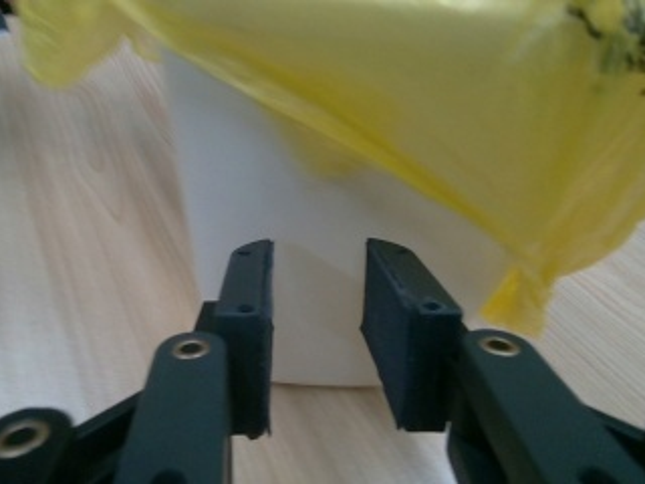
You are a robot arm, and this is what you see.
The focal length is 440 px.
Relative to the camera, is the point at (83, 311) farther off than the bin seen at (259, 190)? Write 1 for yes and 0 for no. 1
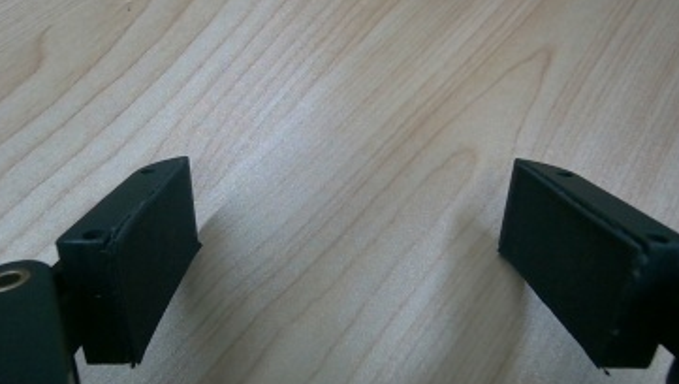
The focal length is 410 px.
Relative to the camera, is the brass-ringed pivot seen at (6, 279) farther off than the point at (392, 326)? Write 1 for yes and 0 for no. 0
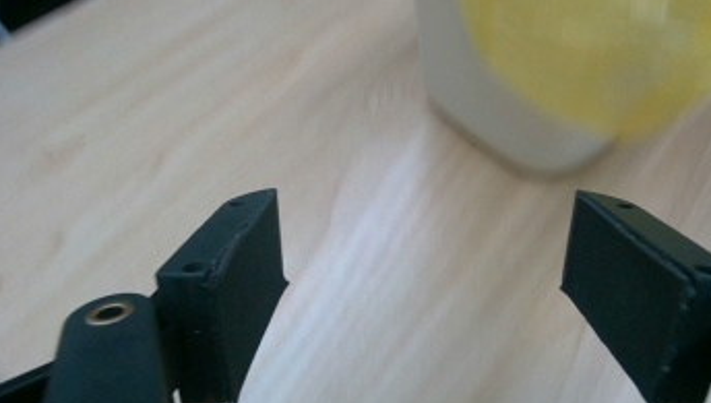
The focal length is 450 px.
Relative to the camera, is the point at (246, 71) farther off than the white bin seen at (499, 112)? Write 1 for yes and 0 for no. 1
